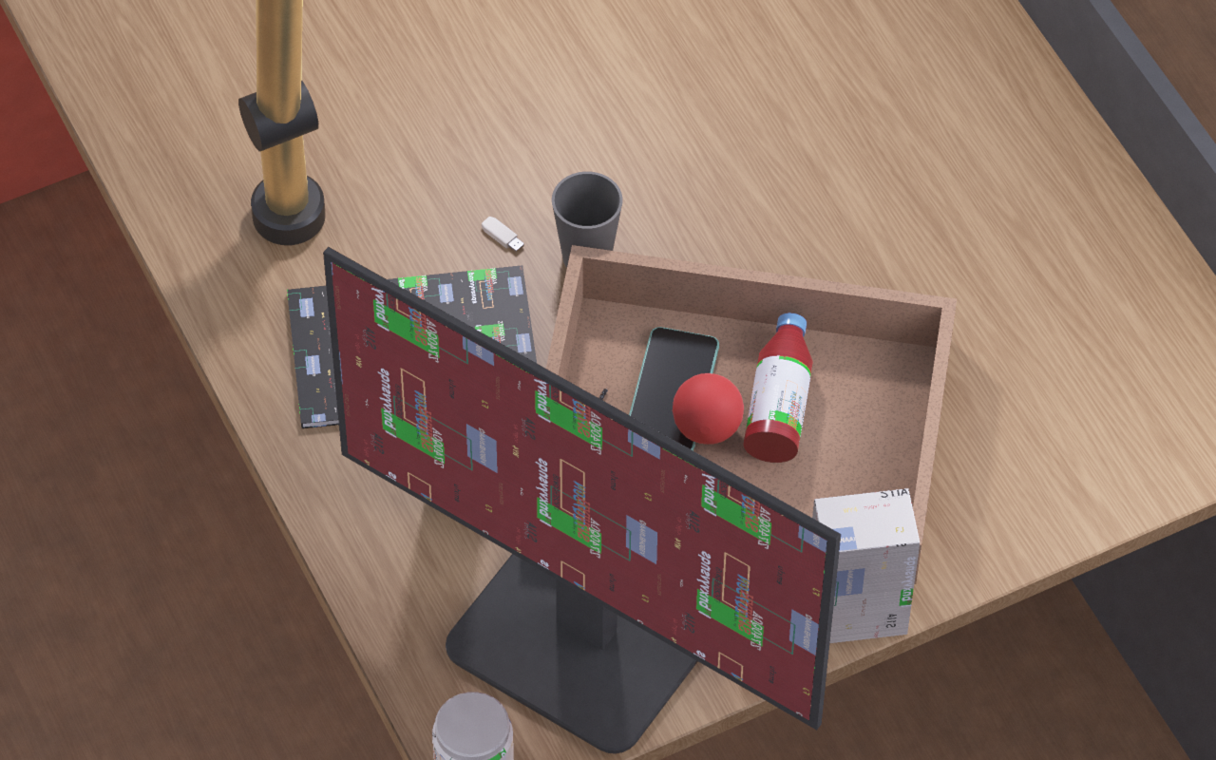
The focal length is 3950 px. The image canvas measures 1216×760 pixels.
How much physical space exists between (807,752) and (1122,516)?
0.878m

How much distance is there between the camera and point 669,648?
153.05 inches

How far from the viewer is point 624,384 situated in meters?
4.071

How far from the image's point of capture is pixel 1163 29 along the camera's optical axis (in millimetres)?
5388

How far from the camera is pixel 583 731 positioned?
3.835 metres

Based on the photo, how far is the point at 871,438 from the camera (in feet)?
13.239

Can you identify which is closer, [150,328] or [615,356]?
[615,356]

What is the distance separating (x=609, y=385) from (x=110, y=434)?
3.721 ft

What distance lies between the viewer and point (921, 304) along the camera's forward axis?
4041 millimetres

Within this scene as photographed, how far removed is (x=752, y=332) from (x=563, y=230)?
0.224m

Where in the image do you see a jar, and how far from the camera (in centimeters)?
[472,730], 371.2 centimeters

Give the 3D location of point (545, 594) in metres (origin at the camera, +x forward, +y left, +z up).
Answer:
(3.921, 0.062, -0.213)

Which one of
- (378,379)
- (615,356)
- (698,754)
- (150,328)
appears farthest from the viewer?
(150,328)

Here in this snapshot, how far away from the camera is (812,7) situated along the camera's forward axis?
4.356 meters

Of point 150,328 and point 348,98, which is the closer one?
point 348,98

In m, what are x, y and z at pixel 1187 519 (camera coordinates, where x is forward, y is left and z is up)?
(3.998, -0.586, -0.141)

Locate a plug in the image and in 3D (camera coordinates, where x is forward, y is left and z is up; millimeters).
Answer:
(502,234), at (4168, 112, 154)

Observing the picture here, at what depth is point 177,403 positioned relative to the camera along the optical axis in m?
5.037

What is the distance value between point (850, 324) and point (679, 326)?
0.584 ft
